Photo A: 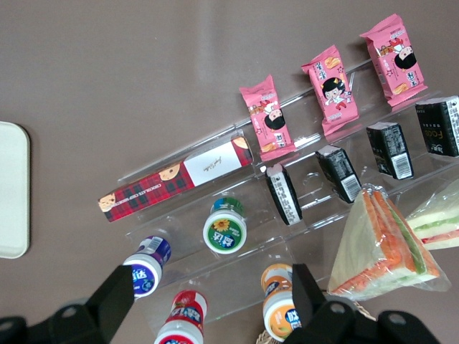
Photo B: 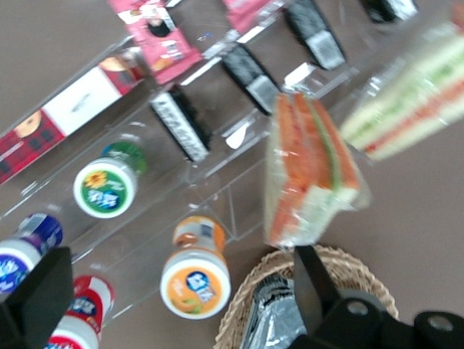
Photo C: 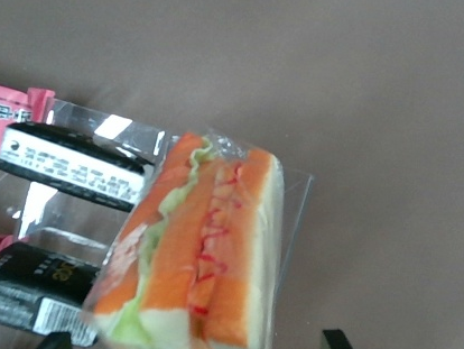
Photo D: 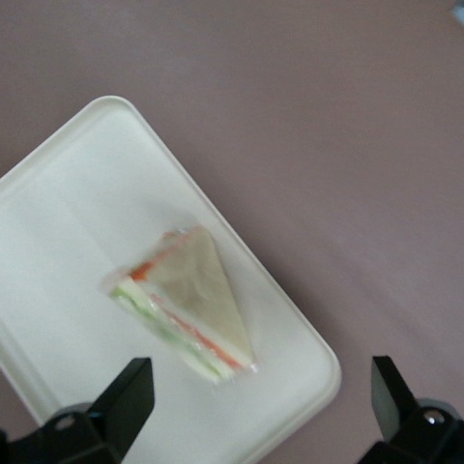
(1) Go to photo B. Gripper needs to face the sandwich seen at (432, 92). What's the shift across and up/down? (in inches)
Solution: 6.7 inches right and 2.2 inches up.
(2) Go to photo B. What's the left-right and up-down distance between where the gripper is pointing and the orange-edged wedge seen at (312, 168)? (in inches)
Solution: Translate 3.2 inches right and 0.1 inches up.
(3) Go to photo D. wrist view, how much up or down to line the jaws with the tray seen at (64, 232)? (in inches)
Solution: Moving 0.9 inches up aligns it.
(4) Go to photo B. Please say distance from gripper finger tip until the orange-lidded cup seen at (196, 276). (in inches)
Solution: approx 6.5 inches
